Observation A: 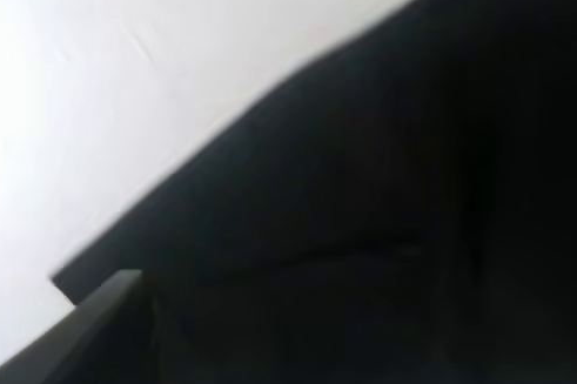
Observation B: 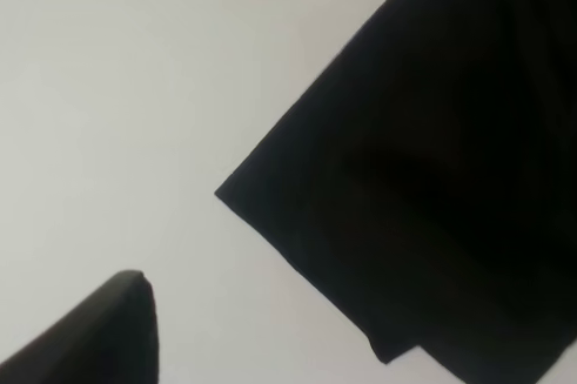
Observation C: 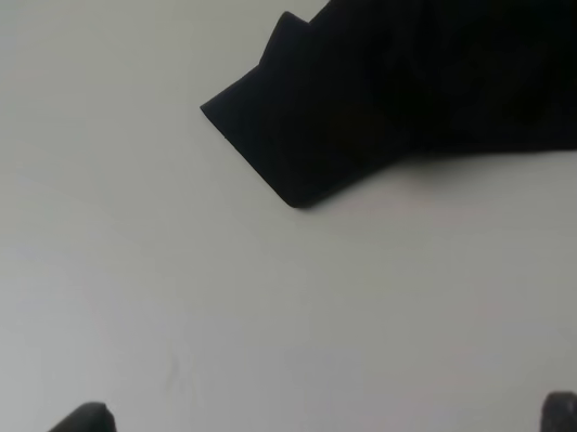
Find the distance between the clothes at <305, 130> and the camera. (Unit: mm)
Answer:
415 mm
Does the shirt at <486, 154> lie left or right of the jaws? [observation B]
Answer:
right
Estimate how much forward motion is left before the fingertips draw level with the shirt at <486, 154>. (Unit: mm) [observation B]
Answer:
127 mm
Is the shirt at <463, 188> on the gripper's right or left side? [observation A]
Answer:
right
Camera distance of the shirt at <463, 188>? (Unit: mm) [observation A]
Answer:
203 mm
